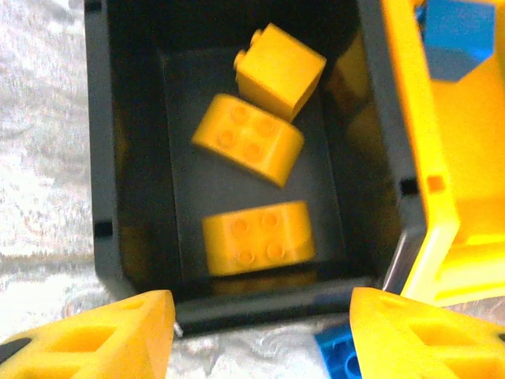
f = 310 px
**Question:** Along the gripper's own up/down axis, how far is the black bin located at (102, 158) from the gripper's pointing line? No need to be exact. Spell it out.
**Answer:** Up by three centimetres.

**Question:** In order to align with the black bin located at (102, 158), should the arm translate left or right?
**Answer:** Left.

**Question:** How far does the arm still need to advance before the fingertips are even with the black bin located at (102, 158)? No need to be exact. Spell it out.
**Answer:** Four centimetres.

